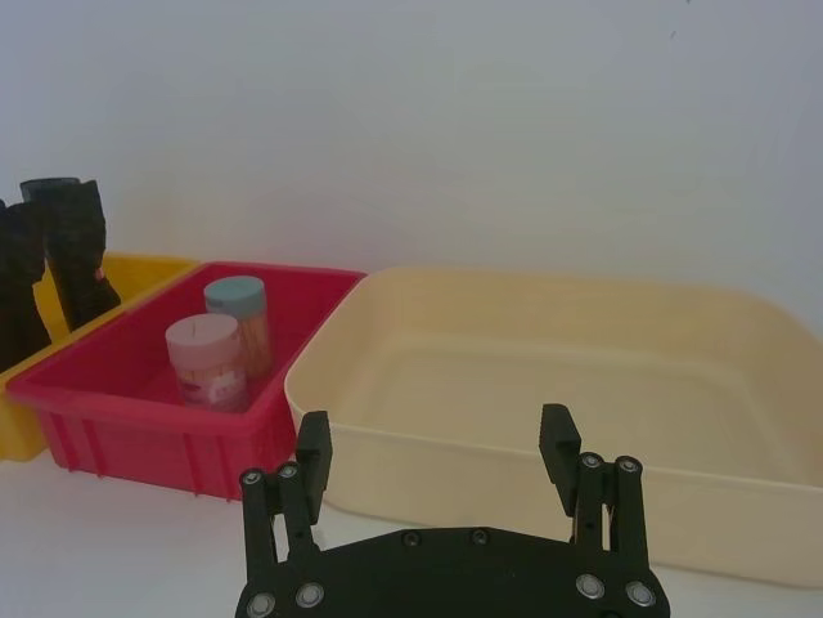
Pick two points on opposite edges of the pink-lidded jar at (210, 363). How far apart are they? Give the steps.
Physical size ≈ 4.6 cm
Edges: (175, 368), (242, 360)
Apparent size = sqrt((242 - 175)^2 + (368 - 360)^2) = 67 px
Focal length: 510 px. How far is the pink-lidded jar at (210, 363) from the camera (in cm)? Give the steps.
Depth = focal length * physical size / apparent size = 510 * 4.6 / 67 = 35.0 cm
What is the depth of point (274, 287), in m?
0.514
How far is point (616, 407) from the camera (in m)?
0.416
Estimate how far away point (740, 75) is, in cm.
41.2
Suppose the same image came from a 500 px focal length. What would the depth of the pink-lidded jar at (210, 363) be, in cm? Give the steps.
Depth = focal length * physical size / apparent size = 500 * 4.6 / 67 = 34.3 cm
